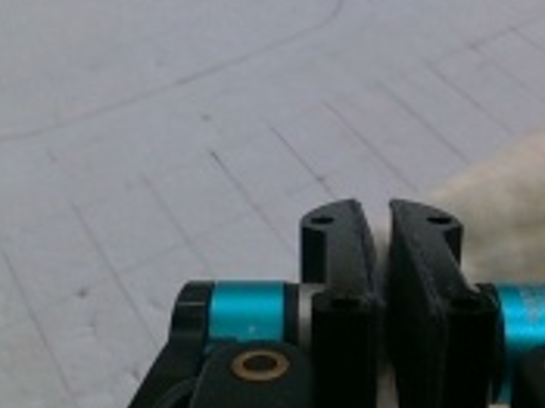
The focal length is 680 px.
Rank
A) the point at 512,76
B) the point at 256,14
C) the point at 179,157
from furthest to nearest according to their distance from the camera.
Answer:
the point at 256,14
the point at 512,76
the point at 179,157

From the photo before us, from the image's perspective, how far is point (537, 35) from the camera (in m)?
0.230

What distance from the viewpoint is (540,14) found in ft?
0.785

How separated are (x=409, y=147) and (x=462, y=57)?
0.049 meters

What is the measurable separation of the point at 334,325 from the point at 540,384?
2.4cm

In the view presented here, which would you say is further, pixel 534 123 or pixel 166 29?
pixel 166 29

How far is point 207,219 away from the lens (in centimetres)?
17.3

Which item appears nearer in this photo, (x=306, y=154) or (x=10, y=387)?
(x=10, y=387)

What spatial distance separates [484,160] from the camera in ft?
0.617

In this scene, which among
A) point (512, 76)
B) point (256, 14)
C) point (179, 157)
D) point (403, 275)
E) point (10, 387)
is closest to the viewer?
point (403, 275)

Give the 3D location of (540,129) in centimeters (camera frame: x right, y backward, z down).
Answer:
(8.0, -19.7, -2.2)

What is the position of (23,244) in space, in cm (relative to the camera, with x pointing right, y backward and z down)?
(-6.0, -16.7, 1.0)

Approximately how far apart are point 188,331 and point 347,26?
0.553ft

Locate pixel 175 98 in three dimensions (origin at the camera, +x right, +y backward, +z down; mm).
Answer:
(-28, -204, -31)

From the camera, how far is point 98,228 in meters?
0.170

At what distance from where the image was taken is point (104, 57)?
0.710ft

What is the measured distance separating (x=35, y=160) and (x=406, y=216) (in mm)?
119

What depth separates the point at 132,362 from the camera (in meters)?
0.145

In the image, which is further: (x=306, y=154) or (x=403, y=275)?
(x=306, y=154)

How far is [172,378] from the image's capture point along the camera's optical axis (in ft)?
0.253

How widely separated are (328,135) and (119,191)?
6.0cm

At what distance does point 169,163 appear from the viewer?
0.185 m

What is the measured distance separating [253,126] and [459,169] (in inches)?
2.34
